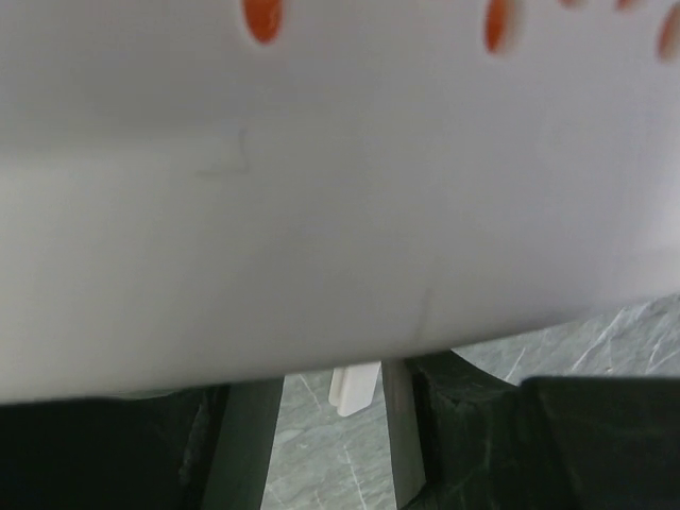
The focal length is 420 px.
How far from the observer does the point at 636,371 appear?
0.899 feet

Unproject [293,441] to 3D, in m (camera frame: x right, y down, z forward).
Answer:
(-0.027, 0.093, 0.204)

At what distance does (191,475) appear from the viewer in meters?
0.07

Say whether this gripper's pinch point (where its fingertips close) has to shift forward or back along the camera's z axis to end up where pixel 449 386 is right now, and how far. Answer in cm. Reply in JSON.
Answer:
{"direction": "back", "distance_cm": 7.8}

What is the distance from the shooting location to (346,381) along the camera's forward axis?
19.4 centimetres

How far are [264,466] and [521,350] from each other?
0.16 metres

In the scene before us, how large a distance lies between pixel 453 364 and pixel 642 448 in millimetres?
56

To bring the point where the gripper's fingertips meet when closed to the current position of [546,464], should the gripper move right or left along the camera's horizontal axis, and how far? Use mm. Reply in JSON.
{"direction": "right", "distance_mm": 21}

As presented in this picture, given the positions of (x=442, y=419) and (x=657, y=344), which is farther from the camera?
(x=657, y=344)

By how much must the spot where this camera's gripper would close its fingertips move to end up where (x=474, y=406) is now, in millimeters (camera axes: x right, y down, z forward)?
(18, -3, -107)

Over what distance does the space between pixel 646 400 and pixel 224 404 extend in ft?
0.22

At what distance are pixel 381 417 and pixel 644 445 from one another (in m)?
0.20

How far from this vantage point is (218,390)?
2.95 inches

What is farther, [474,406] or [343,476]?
[343,476]

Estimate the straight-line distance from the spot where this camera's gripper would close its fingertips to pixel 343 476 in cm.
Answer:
13.2

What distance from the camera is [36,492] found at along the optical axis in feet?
0.12

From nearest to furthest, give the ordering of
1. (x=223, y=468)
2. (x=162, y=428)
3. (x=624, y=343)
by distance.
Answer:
(x=162, y=428) → (x=223, y=468) → (x=624, y=343)

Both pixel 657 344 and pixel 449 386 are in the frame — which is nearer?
pixel 449 386

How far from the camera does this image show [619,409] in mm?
32

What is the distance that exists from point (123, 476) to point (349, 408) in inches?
6.46

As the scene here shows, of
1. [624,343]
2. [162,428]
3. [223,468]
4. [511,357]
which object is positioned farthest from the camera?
[624,343]

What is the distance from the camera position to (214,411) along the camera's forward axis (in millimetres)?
72

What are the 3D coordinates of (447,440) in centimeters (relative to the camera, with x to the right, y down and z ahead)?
(1.3, 2.4, 5.3)

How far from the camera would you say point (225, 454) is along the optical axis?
0.08 metres

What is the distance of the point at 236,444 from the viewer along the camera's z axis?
3.37 inches

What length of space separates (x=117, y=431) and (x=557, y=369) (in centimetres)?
25.2

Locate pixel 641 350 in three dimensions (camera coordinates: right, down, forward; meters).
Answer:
(0.187, 0.062, 0.263)
